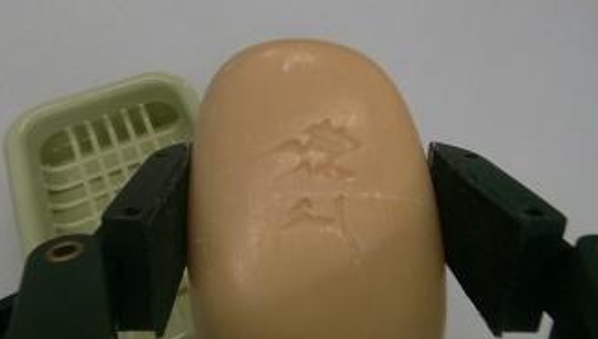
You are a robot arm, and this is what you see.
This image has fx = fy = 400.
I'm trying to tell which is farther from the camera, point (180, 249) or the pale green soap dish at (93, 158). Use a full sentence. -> Of the two, point (180, 249) and the pale green soap dish at (93, 158), the farther is the pale green soap dish at (93, 158).
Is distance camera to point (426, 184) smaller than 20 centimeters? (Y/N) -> Y
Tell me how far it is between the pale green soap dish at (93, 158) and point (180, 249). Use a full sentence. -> As the crow flies, the pale green soap dish at (93, 158) to point (180, 249) is 12.5 centimeters.
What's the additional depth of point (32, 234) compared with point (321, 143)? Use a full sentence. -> Measured from the camera, point (32, 234) sits behind point (321, 143) by 6.3 centimeters.
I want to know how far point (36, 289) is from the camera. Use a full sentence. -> The distance between the lens and point (36, 289) is 5.6 centimeters.
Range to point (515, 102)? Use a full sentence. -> The distance between the lens and point (515, 102) is 25.8 centimeters.
